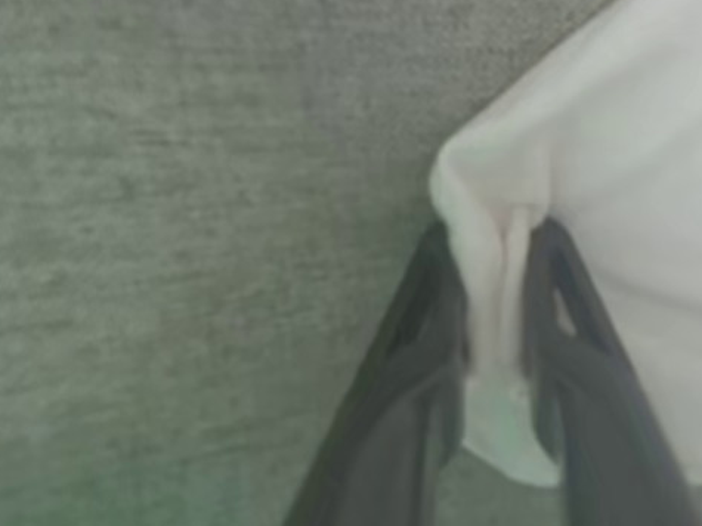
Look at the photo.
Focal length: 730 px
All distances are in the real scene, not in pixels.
Measured point to point, pixel <164, 386> and pixel <116, 31> are 3.8 centimetres apart.
The depth of pixel <358, 226> is 8.4 centimetres.
The vector from pixel <209, 169> to pixel <322, 183> has a length of 1.2 centimetres.
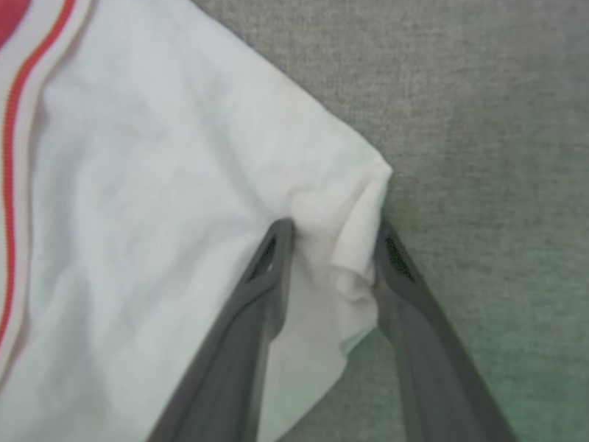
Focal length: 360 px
Measured point to point, pixel <523, 278> and pixel <535, 237> are 1.0 centimetres apart.
The depth of pixel <402, 93> is 8.6 centimetres.
The vector from pixel <444, 135> to pixel <445, 79> has a length of 1.4 centimetres.
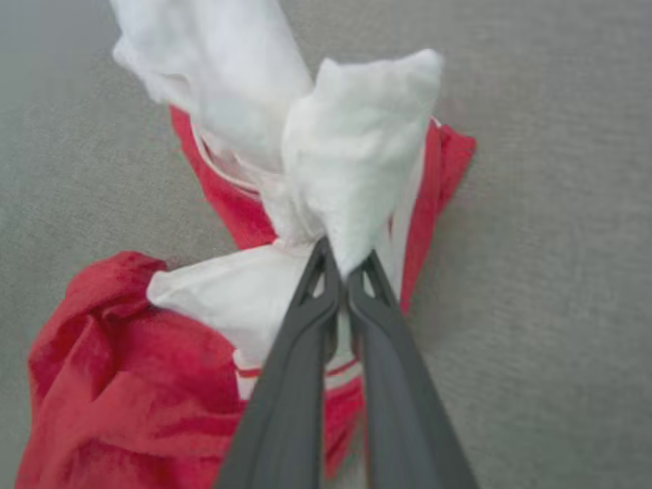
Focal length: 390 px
Measured point to point, pixel <611, 344> and pixel <541, 276> are 3.6 centimetres apart.
The depth of pixel <345, 469> is 16.4 centimetres.
The vector from pixel <345, 469> to pixel <501, 103> has a length of 19.5 centimetres.
